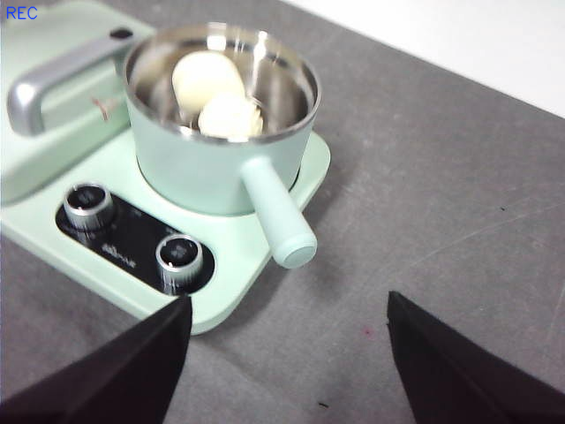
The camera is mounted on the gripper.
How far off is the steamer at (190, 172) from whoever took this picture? 30.4cm.
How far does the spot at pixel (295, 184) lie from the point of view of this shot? 38.1cm.
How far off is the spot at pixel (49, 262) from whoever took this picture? 30.3cm.
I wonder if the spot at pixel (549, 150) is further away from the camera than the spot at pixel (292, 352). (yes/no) Yes.
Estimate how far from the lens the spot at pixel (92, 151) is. 35.8cm.
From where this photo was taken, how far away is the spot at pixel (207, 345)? 32.5cm.
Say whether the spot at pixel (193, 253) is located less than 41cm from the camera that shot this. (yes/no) Yes.
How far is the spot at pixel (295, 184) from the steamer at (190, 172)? 11.2cm.
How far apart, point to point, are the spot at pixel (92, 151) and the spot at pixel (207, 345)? 19.9cm.
